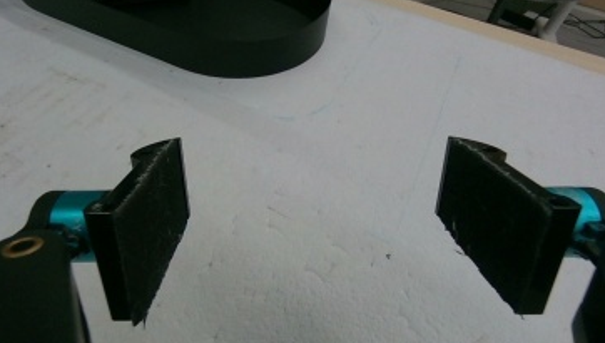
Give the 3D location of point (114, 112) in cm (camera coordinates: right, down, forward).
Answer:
(-12.0, -3.7, 22.6)

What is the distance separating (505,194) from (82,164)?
202 millimetres

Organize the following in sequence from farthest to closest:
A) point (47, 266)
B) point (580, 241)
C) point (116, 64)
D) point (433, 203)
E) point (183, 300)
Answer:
point (116, 64) > point (433, 203) > point (183, 300) > point (580, 241) > point (47, 266)

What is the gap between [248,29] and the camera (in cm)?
30.6

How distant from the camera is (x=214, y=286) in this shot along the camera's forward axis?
0.524 ft

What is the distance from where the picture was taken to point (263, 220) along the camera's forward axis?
0.18 metres

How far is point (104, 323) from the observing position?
14.4 cm

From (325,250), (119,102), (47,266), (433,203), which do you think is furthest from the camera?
(119,102)

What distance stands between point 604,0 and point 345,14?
2303 millimetres

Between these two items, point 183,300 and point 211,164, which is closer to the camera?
point 183,300

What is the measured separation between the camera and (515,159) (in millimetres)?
235

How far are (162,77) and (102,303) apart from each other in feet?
0.53

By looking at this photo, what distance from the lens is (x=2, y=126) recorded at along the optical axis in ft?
0.68

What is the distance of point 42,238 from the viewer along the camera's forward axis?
65mm

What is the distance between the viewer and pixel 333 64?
285 millimetres

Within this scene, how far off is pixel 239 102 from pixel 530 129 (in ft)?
0.66

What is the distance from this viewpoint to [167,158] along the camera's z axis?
97 millimetres

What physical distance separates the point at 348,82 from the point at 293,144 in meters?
0.08

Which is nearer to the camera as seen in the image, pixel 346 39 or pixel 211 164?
pixel 211 164

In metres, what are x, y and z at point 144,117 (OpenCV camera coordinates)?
(-0.100, -0.034, 0.226)

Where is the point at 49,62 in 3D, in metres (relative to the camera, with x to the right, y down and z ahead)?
(-0.183, -0.078, 0.253)

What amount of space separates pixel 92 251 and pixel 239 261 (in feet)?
0.33

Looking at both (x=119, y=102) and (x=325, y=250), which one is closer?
(x=325, y=250)
